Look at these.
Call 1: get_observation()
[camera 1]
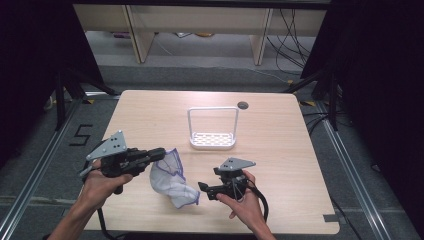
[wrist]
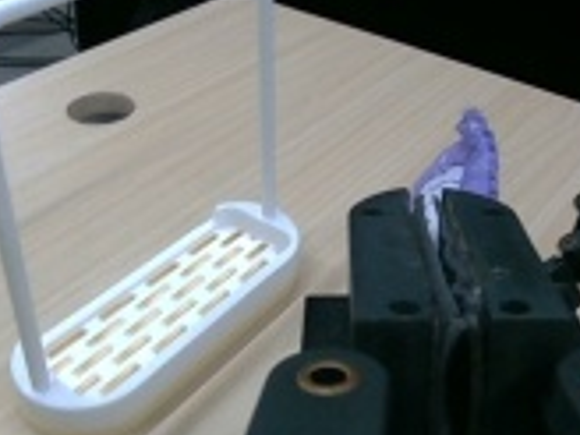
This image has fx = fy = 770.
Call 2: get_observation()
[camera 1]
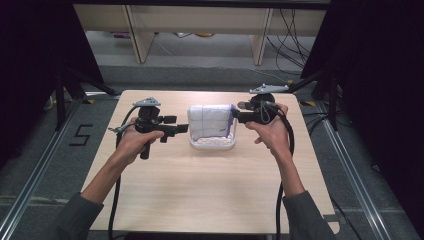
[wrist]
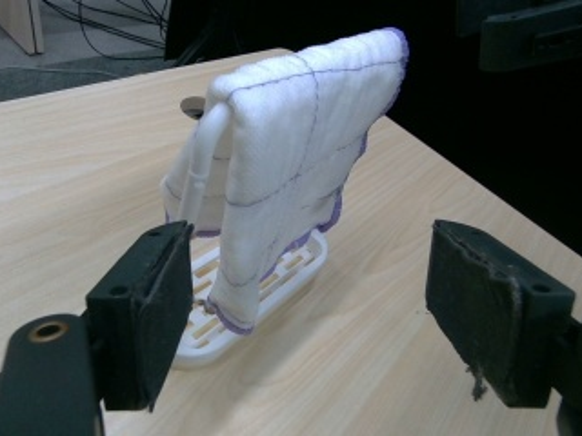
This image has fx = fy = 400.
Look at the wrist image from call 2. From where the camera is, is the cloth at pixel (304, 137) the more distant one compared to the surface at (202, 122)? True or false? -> true
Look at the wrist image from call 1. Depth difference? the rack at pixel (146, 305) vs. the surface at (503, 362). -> The rack at pixel (146, 305) is 12.7 inches farther back.
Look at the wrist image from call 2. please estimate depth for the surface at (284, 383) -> 10.6 inches or so.
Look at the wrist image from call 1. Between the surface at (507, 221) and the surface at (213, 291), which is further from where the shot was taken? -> It's the surface at (213, 291).
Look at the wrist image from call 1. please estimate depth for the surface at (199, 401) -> Roughly 14.3 inches.
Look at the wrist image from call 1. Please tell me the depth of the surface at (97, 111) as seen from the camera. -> The surface at (97, 111) sits about 22.9 inches away.
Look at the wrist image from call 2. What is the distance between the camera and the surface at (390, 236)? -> It's 16.0 inches away.
